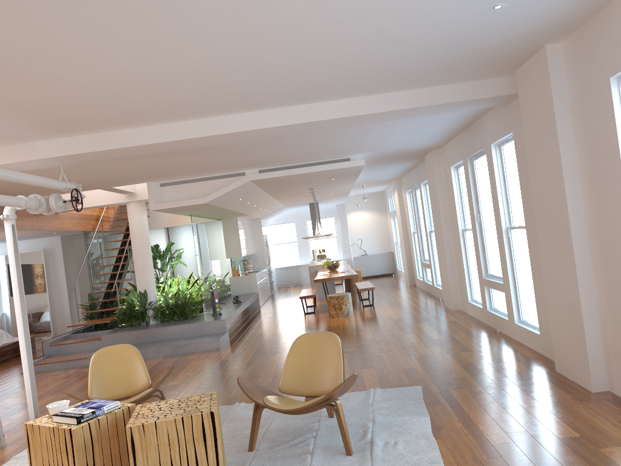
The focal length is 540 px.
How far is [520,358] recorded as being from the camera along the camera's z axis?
5.56m

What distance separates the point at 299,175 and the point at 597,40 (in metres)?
5.22

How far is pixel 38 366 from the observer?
835 cm

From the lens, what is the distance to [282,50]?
3.65 metres

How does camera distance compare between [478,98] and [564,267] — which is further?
[478,98]

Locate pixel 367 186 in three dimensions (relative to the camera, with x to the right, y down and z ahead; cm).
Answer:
(154, -126, 1463)

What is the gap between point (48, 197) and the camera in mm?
5993

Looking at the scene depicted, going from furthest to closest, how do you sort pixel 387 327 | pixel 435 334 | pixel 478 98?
pixel 387 327 > pixel 435 334 > pixel 478 98

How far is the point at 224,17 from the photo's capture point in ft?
9.86

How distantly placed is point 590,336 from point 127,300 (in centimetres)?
786

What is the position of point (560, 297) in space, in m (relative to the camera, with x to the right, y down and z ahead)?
(2.17, 0.56, 4.65)

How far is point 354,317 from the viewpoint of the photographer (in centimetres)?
964

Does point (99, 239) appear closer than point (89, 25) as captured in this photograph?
No

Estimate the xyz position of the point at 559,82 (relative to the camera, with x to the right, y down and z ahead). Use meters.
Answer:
(1.99, -1.20, 4.30)

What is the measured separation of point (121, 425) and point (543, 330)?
4103 mm

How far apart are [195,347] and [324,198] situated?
6.97 m

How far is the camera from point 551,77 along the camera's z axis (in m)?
4.30

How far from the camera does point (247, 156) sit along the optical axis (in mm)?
7175

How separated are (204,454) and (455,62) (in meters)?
3.54

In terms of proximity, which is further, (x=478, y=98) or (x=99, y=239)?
(x=99, y=239)

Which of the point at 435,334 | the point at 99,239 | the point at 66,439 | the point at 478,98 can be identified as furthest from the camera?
the point at 99,239

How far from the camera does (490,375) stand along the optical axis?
5.10 m

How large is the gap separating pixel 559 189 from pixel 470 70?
1292 mm
